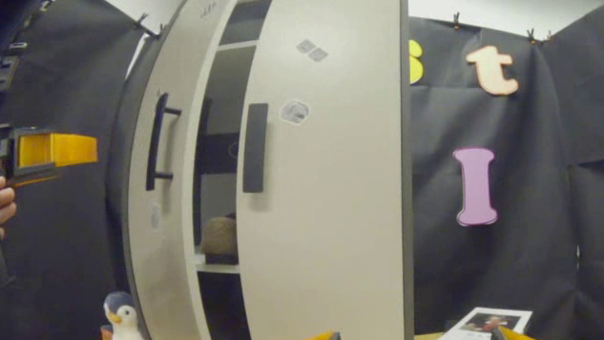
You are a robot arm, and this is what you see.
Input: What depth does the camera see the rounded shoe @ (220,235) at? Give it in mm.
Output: 480 millimetres.
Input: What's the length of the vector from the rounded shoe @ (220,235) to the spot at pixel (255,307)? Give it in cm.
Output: 13.9 centimetres.
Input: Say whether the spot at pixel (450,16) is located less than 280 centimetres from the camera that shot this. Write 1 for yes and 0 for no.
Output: 1
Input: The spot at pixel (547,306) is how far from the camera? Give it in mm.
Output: 759 millimetres.
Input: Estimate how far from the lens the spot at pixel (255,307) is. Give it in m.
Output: 0.443 metres.
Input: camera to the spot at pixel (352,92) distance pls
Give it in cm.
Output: 48.7 centimetres.
